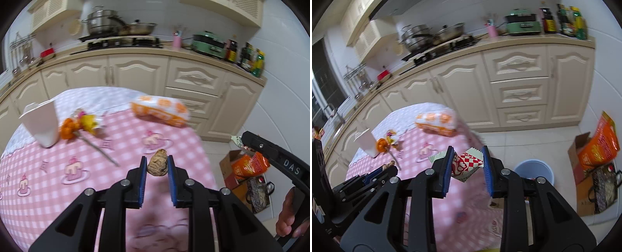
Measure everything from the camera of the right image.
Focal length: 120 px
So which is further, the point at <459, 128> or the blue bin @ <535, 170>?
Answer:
The more distant is the blue bin @ <535, 170>.
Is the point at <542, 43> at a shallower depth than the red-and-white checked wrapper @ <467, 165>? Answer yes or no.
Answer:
No
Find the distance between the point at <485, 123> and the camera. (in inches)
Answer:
Approximately 41.7 inches.
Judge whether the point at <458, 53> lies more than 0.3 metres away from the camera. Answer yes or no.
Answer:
Yes
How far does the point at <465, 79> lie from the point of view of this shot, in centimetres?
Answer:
I'd estimate 79.2 centimetres.
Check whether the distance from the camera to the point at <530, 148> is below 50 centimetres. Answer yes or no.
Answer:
No
